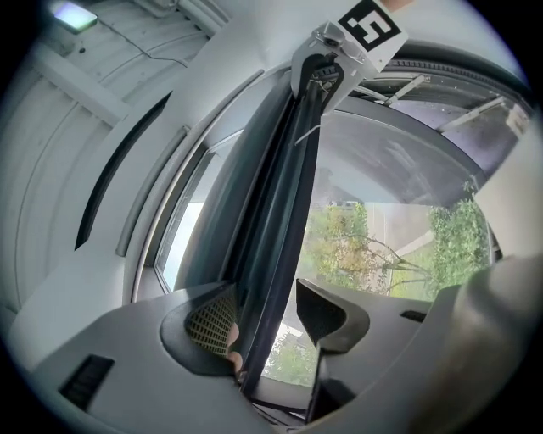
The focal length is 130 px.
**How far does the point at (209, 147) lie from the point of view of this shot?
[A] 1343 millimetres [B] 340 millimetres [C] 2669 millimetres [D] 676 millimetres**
D

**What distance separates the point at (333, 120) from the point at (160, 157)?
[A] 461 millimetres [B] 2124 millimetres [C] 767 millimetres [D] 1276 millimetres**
C

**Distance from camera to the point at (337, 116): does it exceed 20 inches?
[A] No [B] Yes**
A

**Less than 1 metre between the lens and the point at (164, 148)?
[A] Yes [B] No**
A

